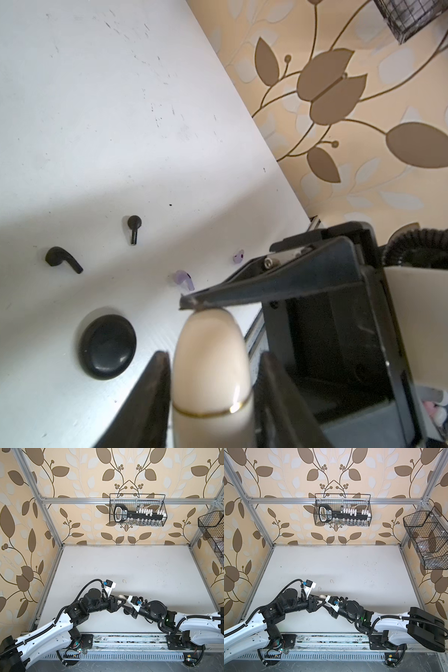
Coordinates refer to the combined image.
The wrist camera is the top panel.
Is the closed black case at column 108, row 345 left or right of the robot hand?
Should be left.
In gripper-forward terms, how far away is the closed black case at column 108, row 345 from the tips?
8.7 centimetres more.
